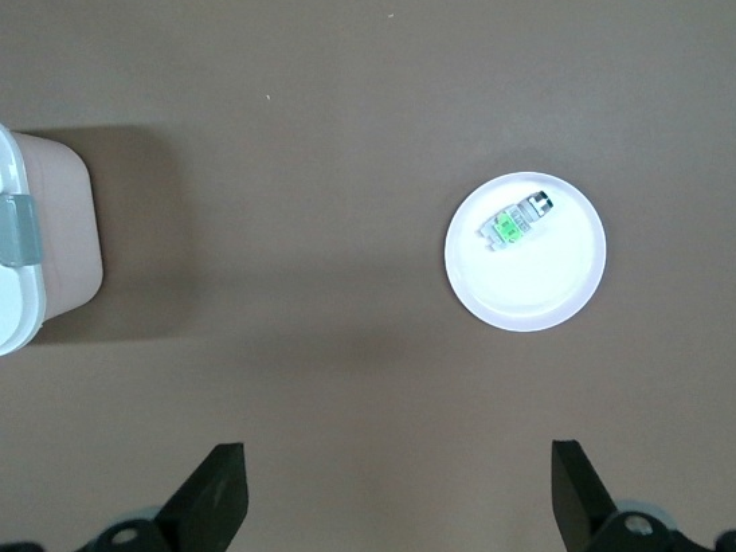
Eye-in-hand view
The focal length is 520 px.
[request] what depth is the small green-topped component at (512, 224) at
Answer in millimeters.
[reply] 579 millimeters
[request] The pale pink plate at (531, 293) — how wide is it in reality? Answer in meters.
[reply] 0.184 meters
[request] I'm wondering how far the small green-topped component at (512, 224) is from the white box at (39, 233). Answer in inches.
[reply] 18.5 inches
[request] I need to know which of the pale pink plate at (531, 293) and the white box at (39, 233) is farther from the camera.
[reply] the pale pink plate
